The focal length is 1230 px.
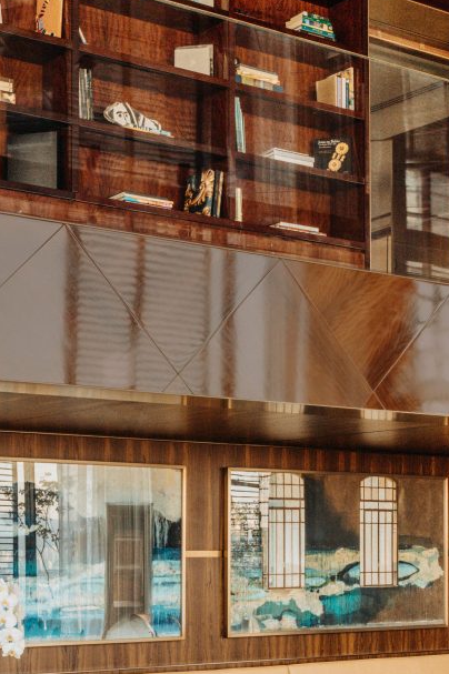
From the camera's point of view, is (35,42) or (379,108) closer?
(35,42)

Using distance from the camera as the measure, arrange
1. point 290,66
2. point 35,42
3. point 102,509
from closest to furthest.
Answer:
point 35,42 < point 290,66 < point 102,509

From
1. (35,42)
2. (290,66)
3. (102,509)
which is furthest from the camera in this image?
(102,509)

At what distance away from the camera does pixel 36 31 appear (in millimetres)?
5199

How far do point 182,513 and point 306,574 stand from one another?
3.68ft

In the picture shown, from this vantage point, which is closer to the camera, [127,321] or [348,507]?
[127,321]

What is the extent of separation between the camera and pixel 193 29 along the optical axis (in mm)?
5868

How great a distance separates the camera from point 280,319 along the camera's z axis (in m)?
5.75

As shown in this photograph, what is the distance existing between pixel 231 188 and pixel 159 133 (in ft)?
1.64

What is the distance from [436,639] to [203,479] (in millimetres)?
2466

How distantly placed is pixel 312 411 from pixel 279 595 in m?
2.42

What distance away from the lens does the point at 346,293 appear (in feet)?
19.7

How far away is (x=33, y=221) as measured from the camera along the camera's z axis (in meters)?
5.06

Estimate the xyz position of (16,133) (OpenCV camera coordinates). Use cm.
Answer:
(-86, -83, 515)

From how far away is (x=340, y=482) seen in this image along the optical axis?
862cm

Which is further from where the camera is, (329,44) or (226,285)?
(329,44)

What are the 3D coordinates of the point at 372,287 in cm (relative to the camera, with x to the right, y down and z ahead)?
(73, -24, 614)

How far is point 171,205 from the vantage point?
5.69m

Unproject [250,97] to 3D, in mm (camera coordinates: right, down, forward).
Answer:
(121, -1130, 5984)

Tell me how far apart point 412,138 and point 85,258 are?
222 centimetres

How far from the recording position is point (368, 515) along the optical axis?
8740 millimetres

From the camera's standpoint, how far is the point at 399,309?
6244 millimetres

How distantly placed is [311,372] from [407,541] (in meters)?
3.54
